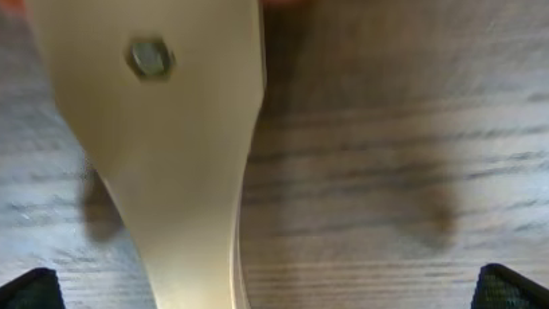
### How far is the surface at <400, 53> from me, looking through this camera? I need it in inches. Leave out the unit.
3.2

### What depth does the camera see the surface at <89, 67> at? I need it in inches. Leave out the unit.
2.6

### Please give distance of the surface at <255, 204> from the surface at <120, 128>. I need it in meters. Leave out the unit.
0.038

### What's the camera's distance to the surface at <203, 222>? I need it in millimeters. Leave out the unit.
80

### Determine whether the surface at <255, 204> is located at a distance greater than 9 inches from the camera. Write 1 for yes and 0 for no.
0

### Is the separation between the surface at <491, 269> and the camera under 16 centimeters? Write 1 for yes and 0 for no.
1

